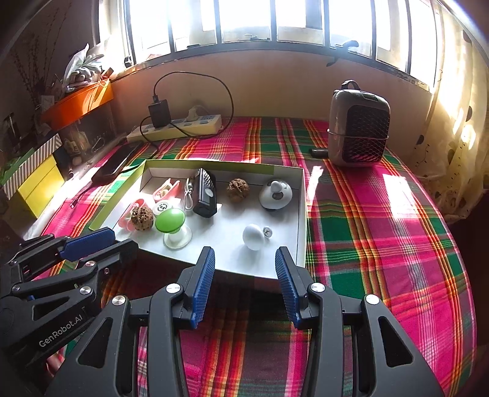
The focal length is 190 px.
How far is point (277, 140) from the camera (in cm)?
36.6
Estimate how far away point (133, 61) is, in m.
0.38
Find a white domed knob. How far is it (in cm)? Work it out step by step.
Location: (253, 239)
Edges: (244, 228), (262, 246)
Size in pixels = √((262 − 244)² + (246 − 228)²) = 25 px
Physical size ≈ 2.4 cm
Distance from the camera = focal length × physical size / size in pixels = 190 × 2.4 / 25 = 18.2 cm
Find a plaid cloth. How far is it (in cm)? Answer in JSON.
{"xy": [377, 236], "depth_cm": 18.6}
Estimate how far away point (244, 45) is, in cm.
34.5
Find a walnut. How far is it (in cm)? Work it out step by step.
Location: (238, 189)
Edges: (228, 197), (246, 182)
Size in pixels = √((246 − 228)² + (197 − 182)²) = 23 px
Physical size ≈ 2.8 cm
Distance from the camera = focal length × physical size / size in pixels = 190 × 2.8 / 23 = 23.1 cm
